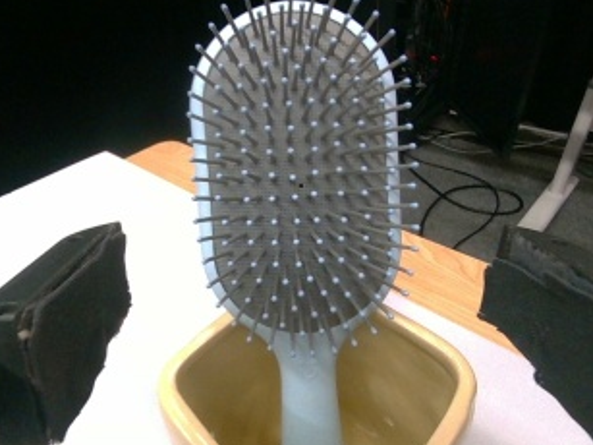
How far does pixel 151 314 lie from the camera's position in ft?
0.98

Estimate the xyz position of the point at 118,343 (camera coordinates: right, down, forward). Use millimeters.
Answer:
(-122, 83, 279)

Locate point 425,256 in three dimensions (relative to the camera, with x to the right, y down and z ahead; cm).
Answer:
(10.9, 2.9, 36.7)

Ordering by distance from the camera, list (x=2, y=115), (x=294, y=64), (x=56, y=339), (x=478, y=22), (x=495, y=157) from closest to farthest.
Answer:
(x=56, y=339) < (x=294, y=64) < (x=2, y=115) < (x=478, y=22) < (x=495, y=157)

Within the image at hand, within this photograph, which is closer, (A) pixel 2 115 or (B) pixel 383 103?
(B) pixel 383 103

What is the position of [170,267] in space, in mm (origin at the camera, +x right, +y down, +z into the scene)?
(-104, 37, 339)

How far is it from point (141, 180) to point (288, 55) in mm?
403

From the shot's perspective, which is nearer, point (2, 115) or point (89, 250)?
point (89, 250)

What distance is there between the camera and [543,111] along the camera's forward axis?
1.75 m

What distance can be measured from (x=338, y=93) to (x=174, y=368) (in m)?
0.10

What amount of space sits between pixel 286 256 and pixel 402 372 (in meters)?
0.09

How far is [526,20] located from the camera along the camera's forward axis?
1.42 meters

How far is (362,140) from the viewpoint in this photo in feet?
0.32

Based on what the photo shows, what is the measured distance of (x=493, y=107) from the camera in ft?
5.49

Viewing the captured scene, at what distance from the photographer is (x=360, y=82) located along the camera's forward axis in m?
0.09

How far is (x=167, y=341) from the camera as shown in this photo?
27.9cm

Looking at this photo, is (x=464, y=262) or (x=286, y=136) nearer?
(x=286, y=136)

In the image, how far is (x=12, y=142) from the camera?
0.92 metres

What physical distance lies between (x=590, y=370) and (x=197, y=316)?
0.857 feet

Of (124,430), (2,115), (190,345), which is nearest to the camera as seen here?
(190,345)

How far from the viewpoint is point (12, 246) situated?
367mm

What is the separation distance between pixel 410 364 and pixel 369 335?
0.058ft

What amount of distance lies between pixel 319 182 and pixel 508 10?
5.598ft
